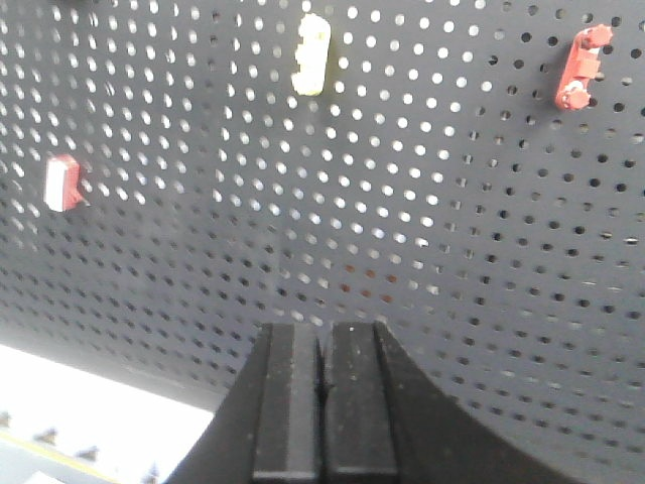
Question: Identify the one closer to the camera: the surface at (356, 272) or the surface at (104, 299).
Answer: Should be the surface at (356, 272).

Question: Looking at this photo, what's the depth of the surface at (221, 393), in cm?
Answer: I'd estimate 43.2 centimetres.

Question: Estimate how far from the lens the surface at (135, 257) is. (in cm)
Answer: The camera is 42.1 centimetres from the surface at (135, 257).

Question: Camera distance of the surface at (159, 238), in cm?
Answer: It's about 41.1 centimetres away.

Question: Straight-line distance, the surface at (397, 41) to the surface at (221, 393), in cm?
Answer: That's roughly 31.6 centimetres.

